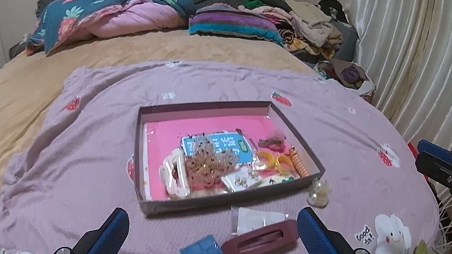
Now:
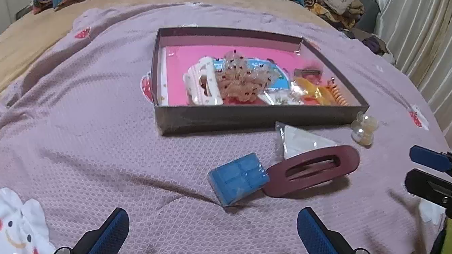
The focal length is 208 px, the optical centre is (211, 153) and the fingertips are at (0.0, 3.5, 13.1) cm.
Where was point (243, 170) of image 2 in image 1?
[202, 249]
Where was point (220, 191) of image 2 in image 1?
out of view
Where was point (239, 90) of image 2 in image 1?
[203, 179]
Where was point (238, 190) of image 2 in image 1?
out of view
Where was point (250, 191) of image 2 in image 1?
out of view
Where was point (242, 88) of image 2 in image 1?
[206, 176]
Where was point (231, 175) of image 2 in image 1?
[194, 252]
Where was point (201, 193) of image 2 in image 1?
out of view
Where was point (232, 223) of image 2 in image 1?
out of view
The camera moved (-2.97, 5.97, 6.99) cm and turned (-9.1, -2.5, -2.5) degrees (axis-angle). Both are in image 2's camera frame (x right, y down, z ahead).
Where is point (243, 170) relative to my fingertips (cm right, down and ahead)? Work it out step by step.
Match in image 1: (202, 249)
Lens distortion: too large to triangulate
Depth ≈ 16.8 cm
Right of the camera = (x - centre x) · depth / focal length = (243 - 211) · 16.8 / 208 = 2.6 cm
Down from the camera = (y - centre y) · depth / focal length = (170 - 153) · 16.8 / 208 = 1.4 cm
Offset = (right, down, depth) - fingertips = (2.6, 1.4, 16.8) - (0.0, 3.5, 13.1) = (2.6, -2.1, 3.7) cm
Would closing now pinch that exact spot? no
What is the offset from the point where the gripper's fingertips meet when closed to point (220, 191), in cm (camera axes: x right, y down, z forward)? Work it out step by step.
Match in image 1: out of view, so can't triangulate
Depth ≈ 16.4 cm
Right of the camera = (x - centre x) · depth / focal length = (220 - 211) · 16.4 / 208 = 0.7 cm
Down from the camera = (y - centre y) · depth / focal length = (191 - 153) · 16.4 / 208 = 3.0 cm
Offset = (right, down, depth) - fingertips = (0.7, 3.0, 16.4) - (0.0, 3.5, 13.1) = (0.7, -0.5, 3.3) cm
Would closing now pinch that exact spot? no
